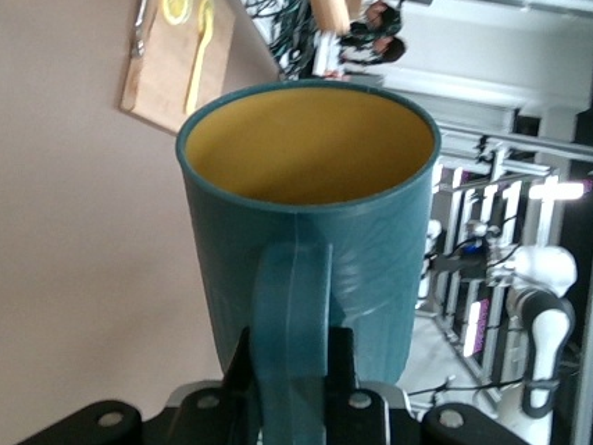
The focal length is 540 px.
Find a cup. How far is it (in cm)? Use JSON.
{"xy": [304, 217], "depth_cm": 12.8}
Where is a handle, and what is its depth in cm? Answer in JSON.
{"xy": [292, 330], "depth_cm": 11.5}
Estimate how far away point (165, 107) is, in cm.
71.3
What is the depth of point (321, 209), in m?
0.128
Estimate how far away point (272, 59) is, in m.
1.436
